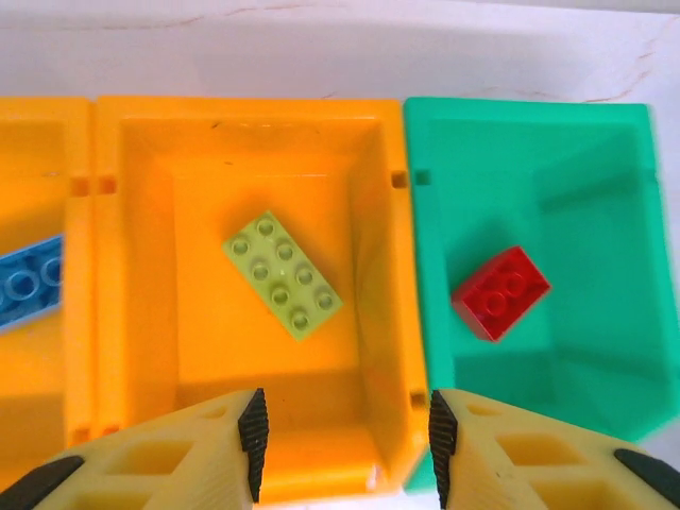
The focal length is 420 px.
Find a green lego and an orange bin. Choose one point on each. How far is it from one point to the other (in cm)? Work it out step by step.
Green lego: pixel (266, 254), depth ≈ 21.2 cm
Orange bin: pixel (189, 169), depth ≈ 21.3 cm
Gap across the image ≈ 5.9 cm
Depth gap = 21.3 - 21.2 = 0.1 cm
Total distance = sqrt(gap across the image^2 + depth gap^2) = sqrt(5.9^2 + 0.1^2) = 5.9 cm
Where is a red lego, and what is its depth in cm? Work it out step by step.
Location: (492, 300)
Edges: (467, 324), (533, 265)
Size in pixels = sqrt((533 - 467)^2 + (324 - 265)^2) = 89 px
Actual size ≈ 5.0 cm
Depth = focal length * actual size / size in pixels = 420 * 5.0 / 89 = 23.6 cm
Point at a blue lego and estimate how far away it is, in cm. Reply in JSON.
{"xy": [29, 270], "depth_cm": 19.6}
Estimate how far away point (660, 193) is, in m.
0.191
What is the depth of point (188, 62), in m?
0.239
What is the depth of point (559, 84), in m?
0.278
